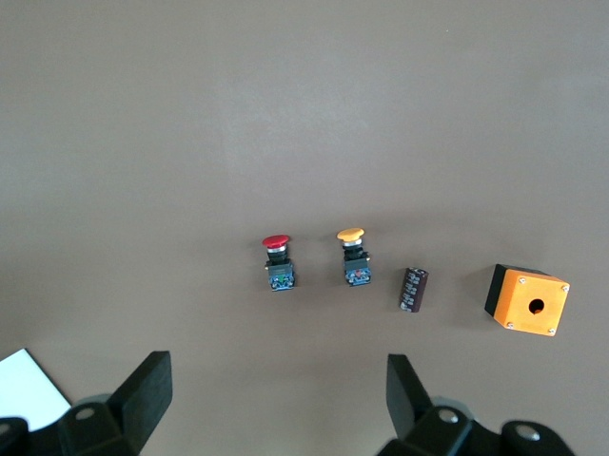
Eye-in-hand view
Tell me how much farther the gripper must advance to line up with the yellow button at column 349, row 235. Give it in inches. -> around 14.2 in
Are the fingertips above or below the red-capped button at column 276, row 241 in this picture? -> below
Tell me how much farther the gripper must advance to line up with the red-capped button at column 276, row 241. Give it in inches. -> around 14.4 in
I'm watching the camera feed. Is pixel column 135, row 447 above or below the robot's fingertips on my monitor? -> below
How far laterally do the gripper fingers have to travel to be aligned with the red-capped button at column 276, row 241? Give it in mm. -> 29 mm left
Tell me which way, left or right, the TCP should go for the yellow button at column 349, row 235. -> right
